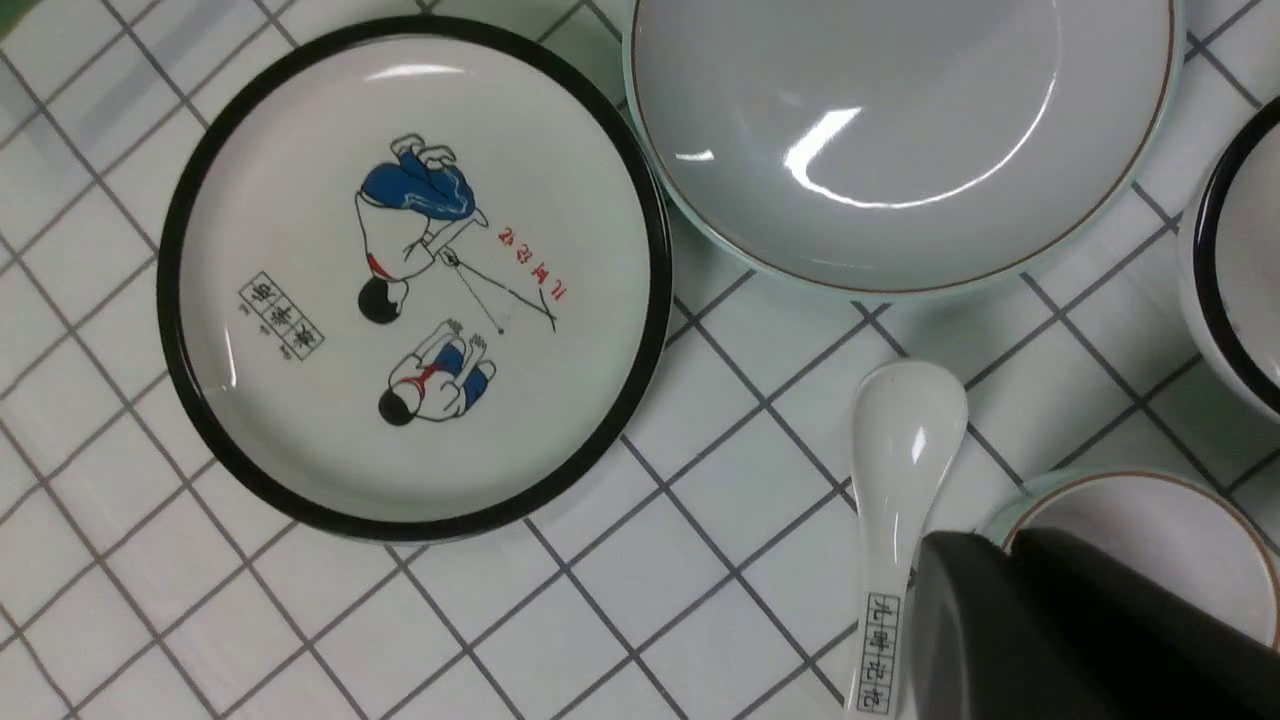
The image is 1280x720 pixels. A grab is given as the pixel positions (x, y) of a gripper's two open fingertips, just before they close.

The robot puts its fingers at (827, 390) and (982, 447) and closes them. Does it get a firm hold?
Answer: Yes

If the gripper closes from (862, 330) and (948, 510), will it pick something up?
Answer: No

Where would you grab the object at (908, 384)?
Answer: [[816, 412], [997, 421]]

